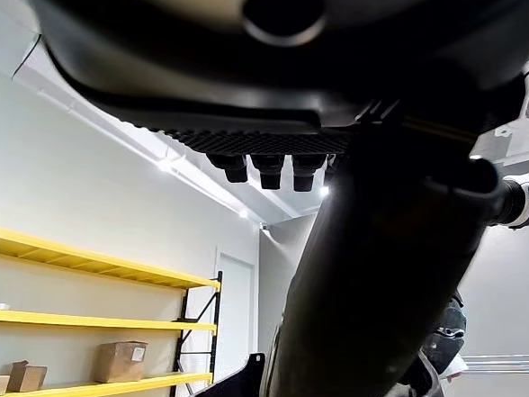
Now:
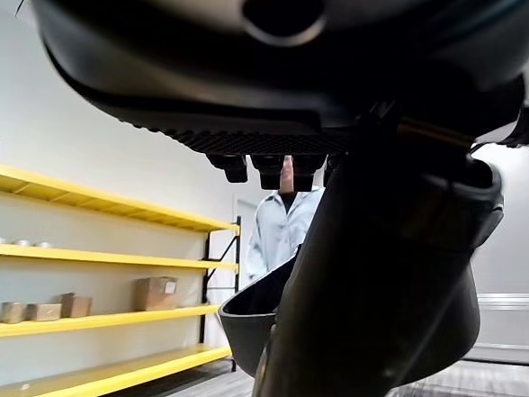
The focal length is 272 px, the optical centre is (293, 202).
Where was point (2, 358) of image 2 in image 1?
out of view
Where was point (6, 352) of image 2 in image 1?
out of view
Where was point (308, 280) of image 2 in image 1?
on the gripper
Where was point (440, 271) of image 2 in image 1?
on the gripper
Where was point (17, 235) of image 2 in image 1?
out of view
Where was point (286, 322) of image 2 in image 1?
on the gripper
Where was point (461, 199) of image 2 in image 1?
on the gripper
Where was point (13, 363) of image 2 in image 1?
out of view
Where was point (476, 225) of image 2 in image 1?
on the gripper
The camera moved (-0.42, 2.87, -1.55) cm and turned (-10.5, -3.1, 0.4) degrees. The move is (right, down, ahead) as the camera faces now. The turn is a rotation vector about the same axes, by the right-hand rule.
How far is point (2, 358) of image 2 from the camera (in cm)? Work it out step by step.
Match in image 1: out of view, so can't triangulate
Estimated depth ≈ 132.6 cm
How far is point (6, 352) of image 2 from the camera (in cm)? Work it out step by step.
Match in image 1: out of view, so can't triangulate
Estimated depth ≈ 134.6 cm
